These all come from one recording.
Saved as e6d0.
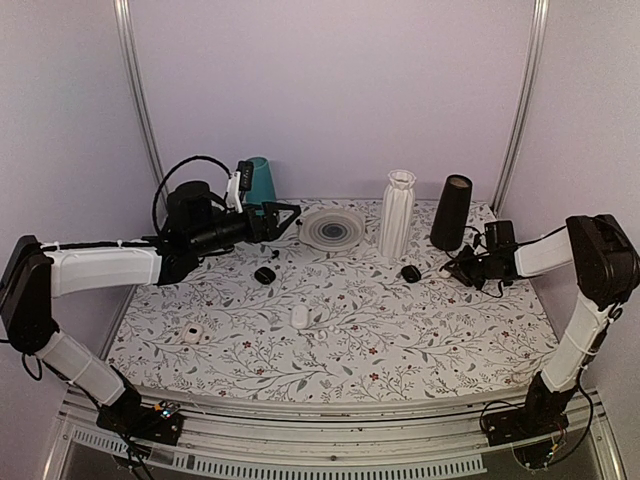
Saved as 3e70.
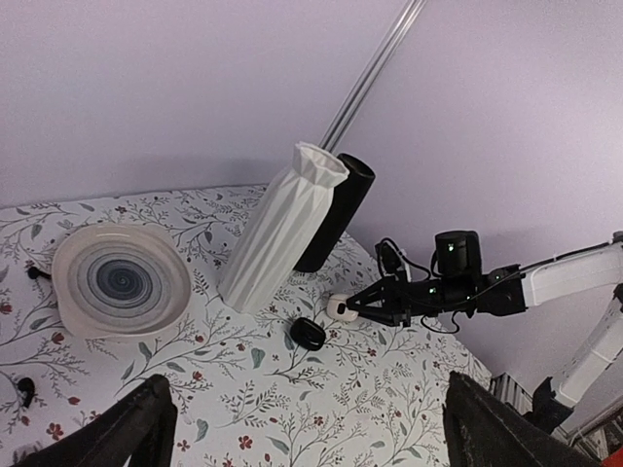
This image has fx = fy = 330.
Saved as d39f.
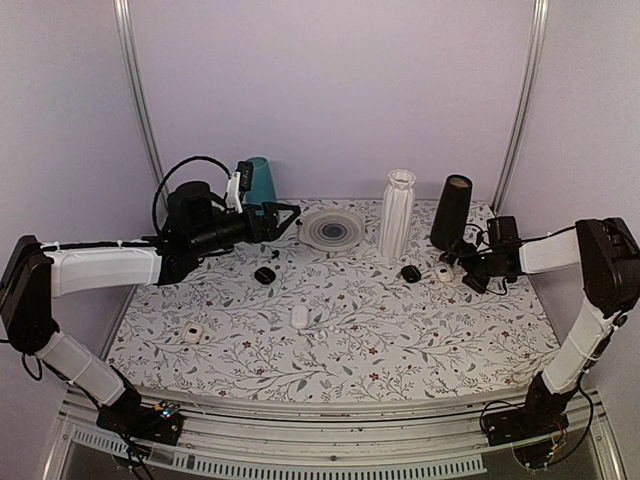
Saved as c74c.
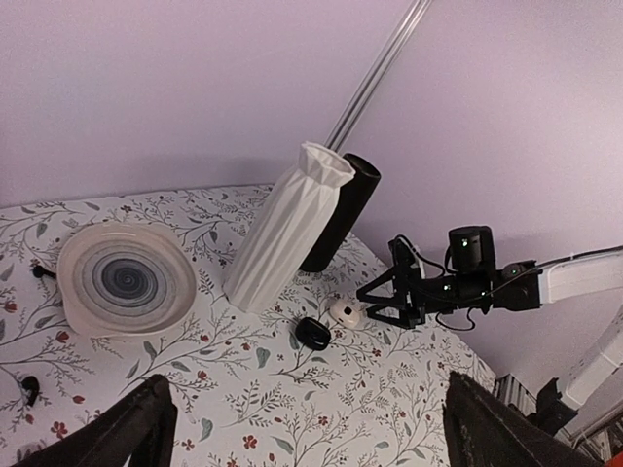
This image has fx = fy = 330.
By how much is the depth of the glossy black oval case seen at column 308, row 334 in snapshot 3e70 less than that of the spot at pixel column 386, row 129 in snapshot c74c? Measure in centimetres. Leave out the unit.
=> 32.5
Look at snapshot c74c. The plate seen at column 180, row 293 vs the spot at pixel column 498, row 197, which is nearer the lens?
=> plate seen at column 180, row 293
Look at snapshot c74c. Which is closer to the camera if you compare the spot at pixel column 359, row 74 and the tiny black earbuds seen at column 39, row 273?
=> tiny black earbuds seen at column 39, row 273
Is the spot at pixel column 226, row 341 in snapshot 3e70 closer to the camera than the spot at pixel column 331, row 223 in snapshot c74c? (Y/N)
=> Y
